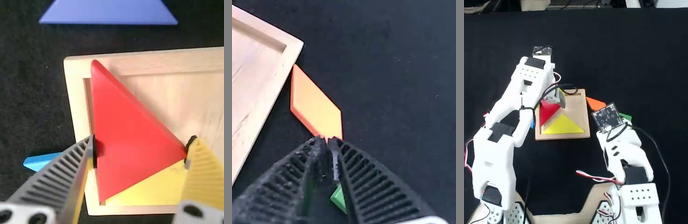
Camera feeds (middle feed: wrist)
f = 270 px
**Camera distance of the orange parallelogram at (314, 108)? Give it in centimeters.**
About 19.5 centimetres.

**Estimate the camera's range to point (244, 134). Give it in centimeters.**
About 17.1 centimetres.

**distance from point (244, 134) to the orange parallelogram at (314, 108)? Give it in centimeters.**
About 4.9 centimetres.

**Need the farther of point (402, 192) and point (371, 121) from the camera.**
Point (371, 121).

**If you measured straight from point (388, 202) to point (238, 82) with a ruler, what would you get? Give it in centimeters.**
About 13.8 centimetres.

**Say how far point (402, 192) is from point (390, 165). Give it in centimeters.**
About 11.5 centimetres.

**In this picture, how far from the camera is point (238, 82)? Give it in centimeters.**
About 18.7 centimetres.

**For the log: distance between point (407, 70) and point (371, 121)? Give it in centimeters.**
About 7.3 centimetres.

